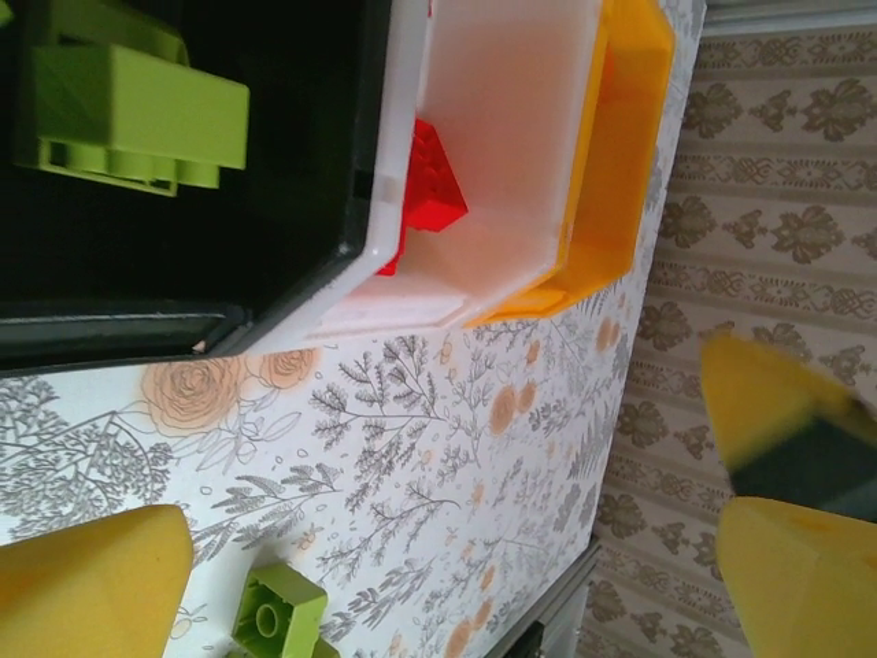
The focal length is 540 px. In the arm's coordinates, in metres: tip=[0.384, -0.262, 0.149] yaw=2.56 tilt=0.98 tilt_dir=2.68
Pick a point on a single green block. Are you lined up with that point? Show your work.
Single green block: at (281, 612)
Spot straight below the gripper: (101, 365)
Offset right in the picture ~ 0.037 m
Offset up in the picture ~ -0.126 m
Picture right, in the arm's axes = (cos(yaw), sin(yaw)) = (cos(2.56), sin(2.56)) = (-0.836, 0.549)
Picture up, in the arm's axes = (-sin(yaw), cos(yaw)) = (-0.549, -0.836)
Move = offset right * picture right + offset up * picture up = 0.037 * (-0.836, 0.549) + (-0.126) * (-0.549, -0.836) = (0.038, 0.126) m
New position = tip + move = (0.384, -0.262) + (0.038, 0.126) = (0.422, -0.136) m
Length of the move = sqrt(0.038**2 + 0.126**2) = 0.132 m
Lined up (within 0.02 m)? 0.132 >= 0.02, so no
